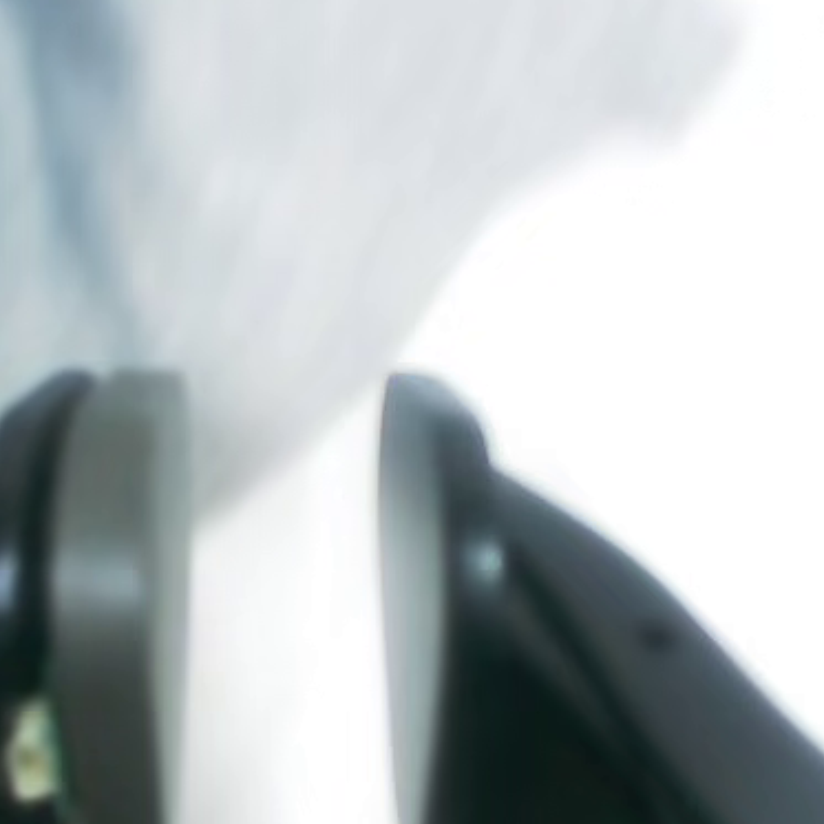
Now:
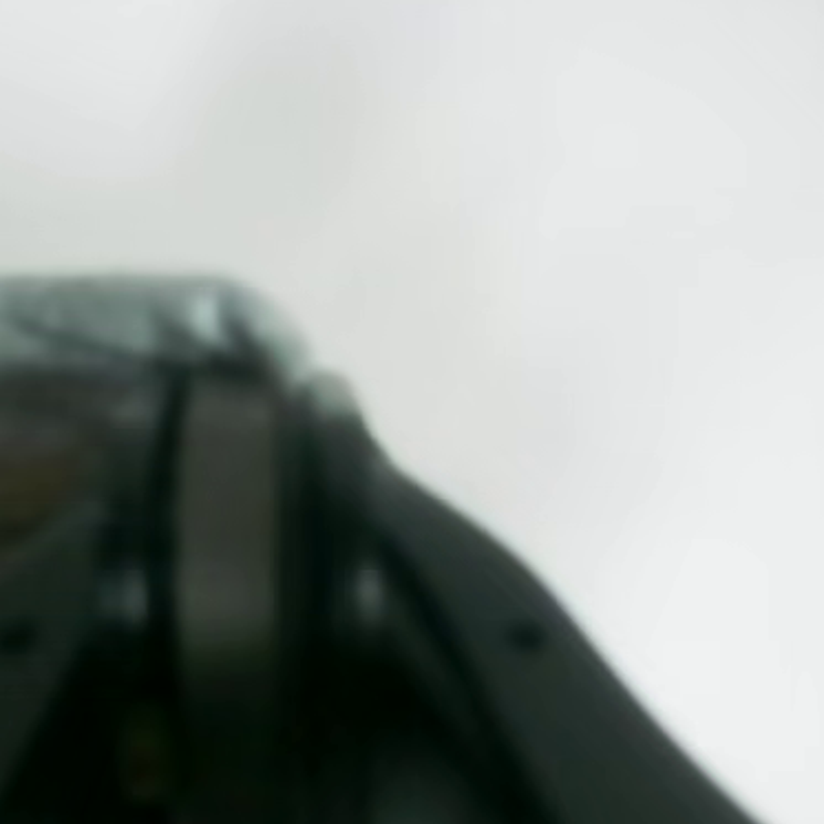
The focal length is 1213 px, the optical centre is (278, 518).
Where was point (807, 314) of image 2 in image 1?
out of view
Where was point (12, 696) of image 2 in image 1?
on the gripper
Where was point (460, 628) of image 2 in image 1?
on the gripper
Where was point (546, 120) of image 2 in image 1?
out of view
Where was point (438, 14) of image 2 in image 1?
out of view
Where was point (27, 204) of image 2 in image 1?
out of view
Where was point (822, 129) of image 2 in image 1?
out of view
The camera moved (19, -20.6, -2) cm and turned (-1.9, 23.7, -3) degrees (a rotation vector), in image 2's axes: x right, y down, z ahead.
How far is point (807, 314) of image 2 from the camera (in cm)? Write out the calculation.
In image 1: out of view, so can't triangulate
Depth ≈ 33.4 cm
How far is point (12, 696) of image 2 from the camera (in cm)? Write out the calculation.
In image 1: it moves with the camera, so can't triangulate
Depth ≈ 8.0 cm
